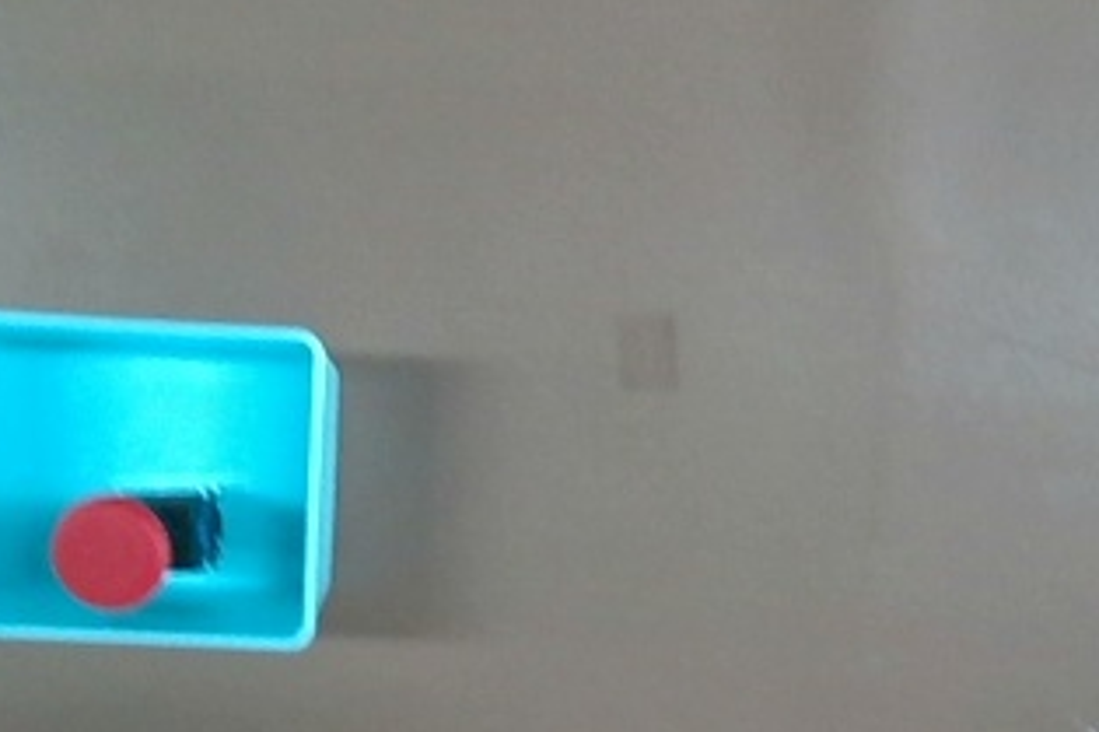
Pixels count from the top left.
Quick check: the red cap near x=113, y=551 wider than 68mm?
No.
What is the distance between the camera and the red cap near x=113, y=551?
450mm.
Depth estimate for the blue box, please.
522mm.
